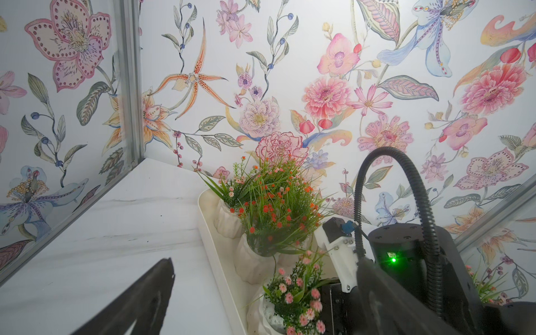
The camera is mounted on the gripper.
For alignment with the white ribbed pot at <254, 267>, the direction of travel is left.
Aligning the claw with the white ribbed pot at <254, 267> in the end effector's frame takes 23 mm to the left and 253 mm down.
